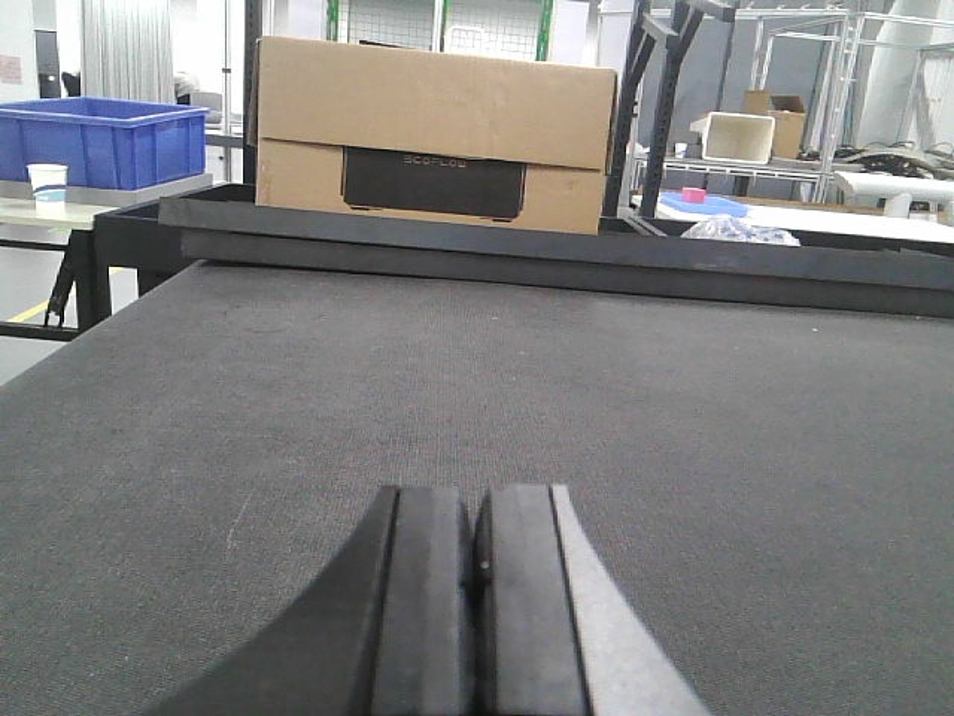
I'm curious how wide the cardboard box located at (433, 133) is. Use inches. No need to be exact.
9
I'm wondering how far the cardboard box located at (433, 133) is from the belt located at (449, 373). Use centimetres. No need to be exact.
41
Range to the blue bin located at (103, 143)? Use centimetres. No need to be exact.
148
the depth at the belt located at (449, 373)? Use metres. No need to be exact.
0.66
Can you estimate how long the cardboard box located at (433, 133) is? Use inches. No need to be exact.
18
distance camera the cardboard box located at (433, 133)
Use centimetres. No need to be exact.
95
